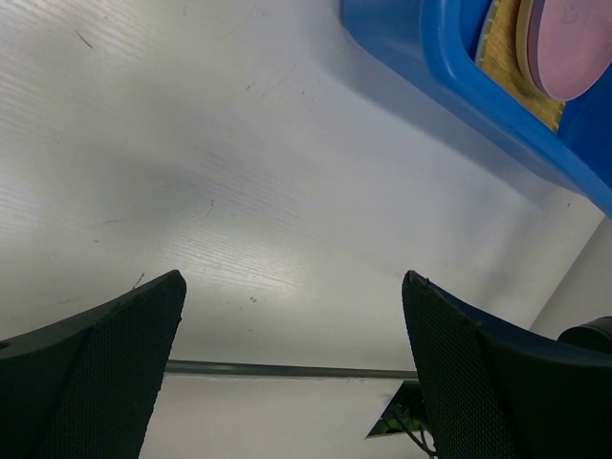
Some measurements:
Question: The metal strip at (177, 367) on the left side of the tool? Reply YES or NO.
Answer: YES

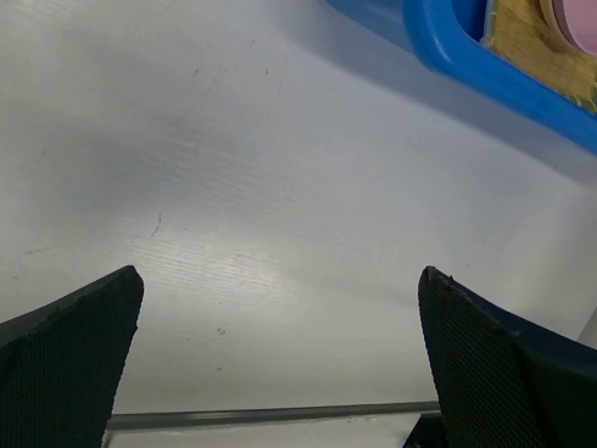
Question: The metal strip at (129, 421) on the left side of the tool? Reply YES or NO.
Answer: YES

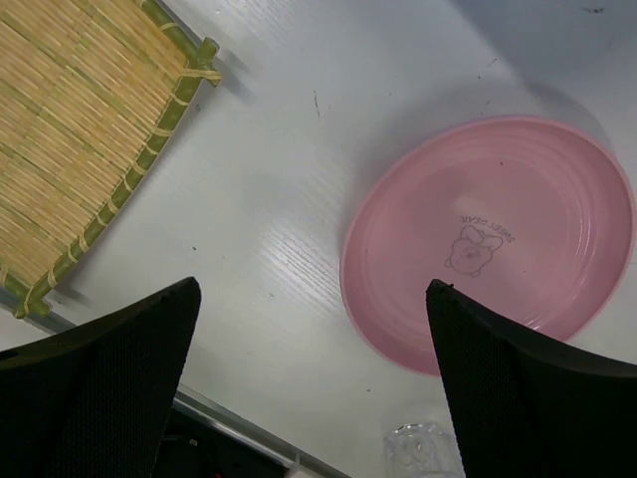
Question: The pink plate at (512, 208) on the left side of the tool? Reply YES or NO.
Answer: NO

